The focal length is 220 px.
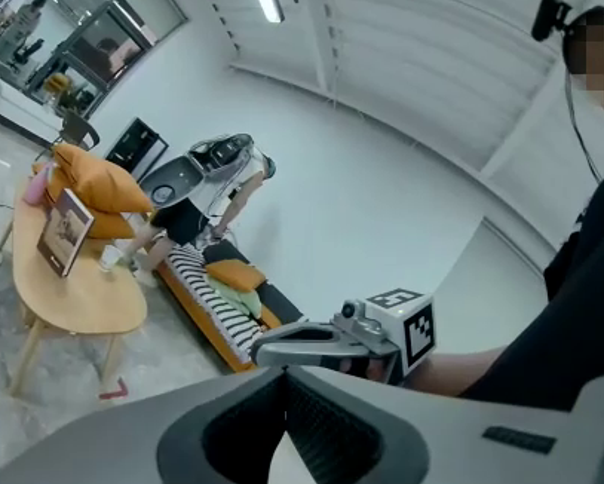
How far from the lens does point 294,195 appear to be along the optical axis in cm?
229.4

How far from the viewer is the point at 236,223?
2333 mm

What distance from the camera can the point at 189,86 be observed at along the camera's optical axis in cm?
279.8

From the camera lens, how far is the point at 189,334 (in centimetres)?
147.5

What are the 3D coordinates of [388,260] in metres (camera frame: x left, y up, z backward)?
(-0.763, -0.157, -1.925)

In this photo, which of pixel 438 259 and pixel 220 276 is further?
pixel 438 259

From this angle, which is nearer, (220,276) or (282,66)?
(220,276)

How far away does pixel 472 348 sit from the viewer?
1.69 m

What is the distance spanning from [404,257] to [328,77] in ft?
6.82

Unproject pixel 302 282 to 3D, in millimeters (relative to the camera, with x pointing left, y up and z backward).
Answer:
(-2, -373, -2019)

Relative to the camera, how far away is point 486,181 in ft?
5.79

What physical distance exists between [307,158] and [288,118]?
0.70 m

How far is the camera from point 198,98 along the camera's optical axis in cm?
304.2

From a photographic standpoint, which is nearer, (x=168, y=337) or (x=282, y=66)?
(x=168, y=337)

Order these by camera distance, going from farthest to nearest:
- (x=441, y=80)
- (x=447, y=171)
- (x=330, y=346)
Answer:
(x=447, y=171) → (x=441, y=80) → (x=330, y=346)

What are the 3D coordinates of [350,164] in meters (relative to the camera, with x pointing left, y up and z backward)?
(-0.510, 0.810, -2.267)

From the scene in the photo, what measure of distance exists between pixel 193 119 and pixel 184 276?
277.3 cm

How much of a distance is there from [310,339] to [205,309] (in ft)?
4.47

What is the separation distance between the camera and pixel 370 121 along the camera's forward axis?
7.726 feet

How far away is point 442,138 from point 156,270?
2.90 m

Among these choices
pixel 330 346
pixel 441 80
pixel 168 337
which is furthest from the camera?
pixel 441 80

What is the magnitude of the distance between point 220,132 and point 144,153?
1.09m

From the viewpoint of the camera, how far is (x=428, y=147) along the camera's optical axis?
83.77 inches
